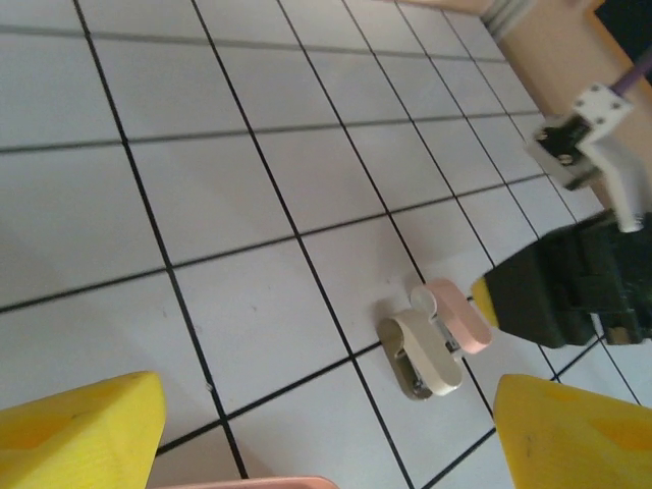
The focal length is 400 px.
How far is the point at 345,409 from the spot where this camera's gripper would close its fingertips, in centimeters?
19.6

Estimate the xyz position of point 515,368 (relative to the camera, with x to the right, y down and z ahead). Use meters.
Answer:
(0.174, 0.110, 0.362)

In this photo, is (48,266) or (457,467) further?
(457,467)

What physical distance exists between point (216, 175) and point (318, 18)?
0.863ft

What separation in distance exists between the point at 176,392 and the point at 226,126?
8.17 inches

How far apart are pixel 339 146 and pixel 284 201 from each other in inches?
3.68

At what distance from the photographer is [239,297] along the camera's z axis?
273mm

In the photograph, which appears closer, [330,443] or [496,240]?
[330,443]

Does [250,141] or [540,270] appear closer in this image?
[540,270]

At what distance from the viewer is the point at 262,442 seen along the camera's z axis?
0.241m

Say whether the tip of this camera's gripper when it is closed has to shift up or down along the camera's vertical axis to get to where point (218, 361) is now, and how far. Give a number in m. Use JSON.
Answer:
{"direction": "down", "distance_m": 0.037}

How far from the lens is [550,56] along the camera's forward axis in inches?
25.38

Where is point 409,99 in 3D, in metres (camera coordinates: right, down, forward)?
(0.099, -0.171, 0.467)

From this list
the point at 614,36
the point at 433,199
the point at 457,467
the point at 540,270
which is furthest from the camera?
the point at 614,36

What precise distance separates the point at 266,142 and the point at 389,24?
298 mm

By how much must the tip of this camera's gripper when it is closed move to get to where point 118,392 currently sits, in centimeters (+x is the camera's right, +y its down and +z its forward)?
(-4.2, -0.5, -1.5)

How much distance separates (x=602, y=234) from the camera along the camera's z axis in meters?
0.190

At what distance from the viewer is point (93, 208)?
0.255 metres

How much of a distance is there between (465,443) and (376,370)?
3.57 inches

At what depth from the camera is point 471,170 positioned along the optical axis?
461mm

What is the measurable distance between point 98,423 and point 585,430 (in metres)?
0.081

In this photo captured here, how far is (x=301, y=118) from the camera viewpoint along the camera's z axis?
0.373 metres

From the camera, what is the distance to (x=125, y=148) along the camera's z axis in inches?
11.13

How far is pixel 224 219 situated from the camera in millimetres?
293

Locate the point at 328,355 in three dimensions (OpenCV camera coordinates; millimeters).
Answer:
(3, 76, 285)

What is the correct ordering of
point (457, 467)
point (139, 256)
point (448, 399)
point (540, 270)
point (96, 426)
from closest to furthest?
point (96, 426) → point (540, 270) → point (139, 256) → point (457, 467) → point (448, 399)

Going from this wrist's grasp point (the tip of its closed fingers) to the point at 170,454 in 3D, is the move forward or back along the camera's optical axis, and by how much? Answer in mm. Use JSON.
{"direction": "forward", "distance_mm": 124}
